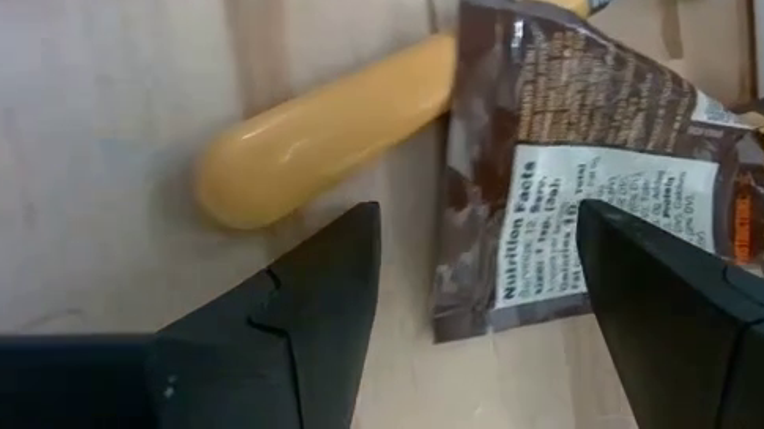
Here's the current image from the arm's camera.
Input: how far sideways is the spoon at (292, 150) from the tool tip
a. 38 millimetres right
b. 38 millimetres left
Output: b.
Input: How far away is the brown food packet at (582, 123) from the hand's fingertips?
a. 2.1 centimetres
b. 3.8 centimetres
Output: b.
